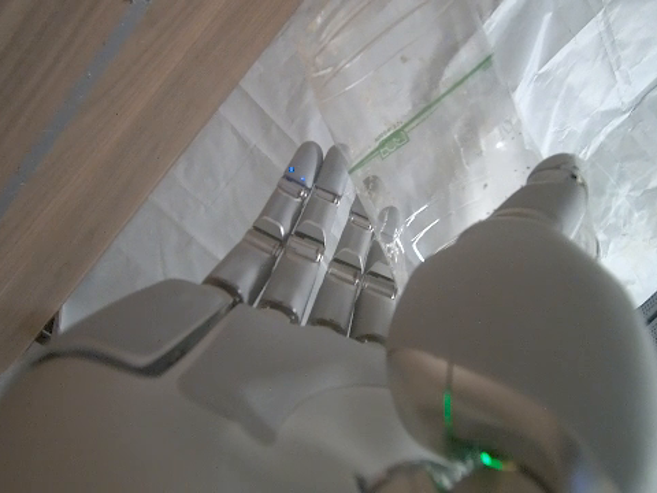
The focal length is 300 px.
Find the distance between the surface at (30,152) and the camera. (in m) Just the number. 0.305
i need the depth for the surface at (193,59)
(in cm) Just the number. 40.3
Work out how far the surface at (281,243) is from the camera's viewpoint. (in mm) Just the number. 125
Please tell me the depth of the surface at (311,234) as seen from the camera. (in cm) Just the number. 12.8
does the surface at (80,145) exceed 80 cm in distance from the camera Nope.
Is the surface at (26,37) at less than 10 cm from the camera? Nope.
